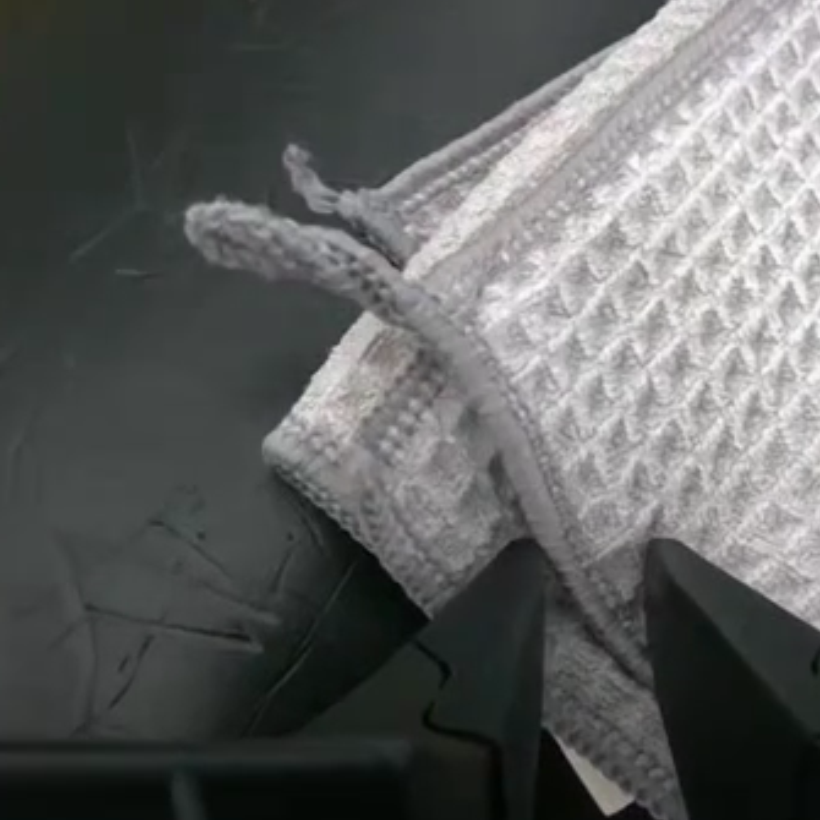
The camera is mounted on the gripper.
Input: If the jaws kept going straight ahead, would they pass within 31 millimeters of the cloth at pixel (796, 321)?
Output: No.
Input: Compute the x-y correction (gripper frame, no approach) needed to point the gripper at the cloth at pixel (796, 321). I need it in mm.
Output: Right 36 millimeters / up 29 millimeters.
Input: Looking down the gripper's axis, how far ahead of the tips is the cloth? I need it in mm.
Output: 35 millimeters.
